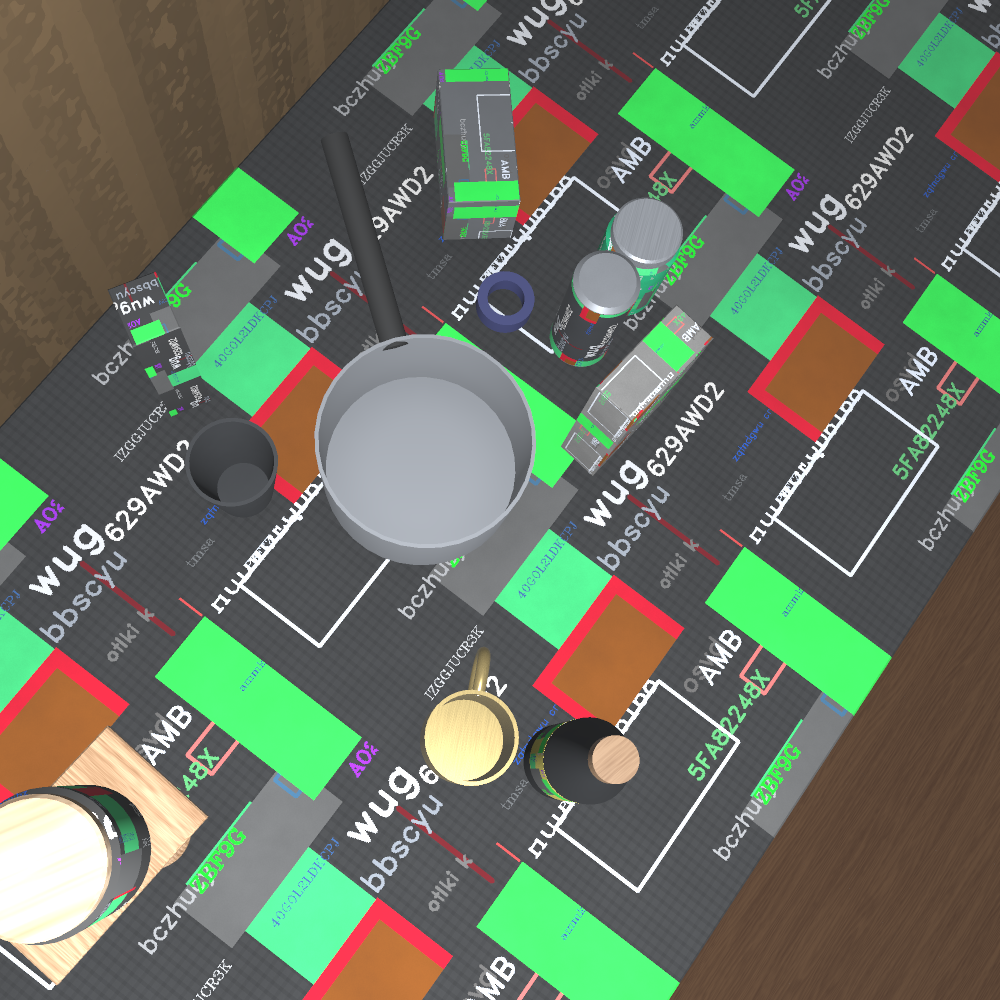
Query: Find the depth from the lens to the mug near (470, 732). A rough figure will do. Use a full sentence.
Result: Along the camera's viewing axis, the mug near (470, 732) is 99 centimetres out.
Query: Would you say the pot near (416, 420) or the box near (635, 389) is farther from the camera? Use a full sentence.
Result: Of the pot near (416, 420) and the box near (635, 389), the one with the larger depth is the pot.
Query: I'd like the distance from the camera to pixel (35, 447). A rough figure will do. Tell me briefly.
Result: The range from the camera to pixel (35, 447) is 100 centimetres.
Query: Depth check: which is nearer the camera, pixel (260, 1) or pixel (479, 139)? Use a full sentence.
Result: Measured from the camera, the closer of pixel (260, 1) and pixel (479, 139) is pixel (479, 139).
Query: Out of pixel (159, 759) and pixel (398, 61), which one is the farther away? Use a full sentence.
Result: Of pixel (159, 759) and pixel (398, 61), the one sitting further away is pixel (398, 61).
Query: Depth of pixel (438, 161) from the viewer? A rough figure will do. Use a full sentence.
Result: From where the picture was taken, pixel (438, 161) is about 108 centimetres away.
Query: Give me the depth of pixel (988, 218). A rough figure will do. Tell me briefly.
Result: Pixel (988, 218) lies at roughly 114 centimetres from the camera.
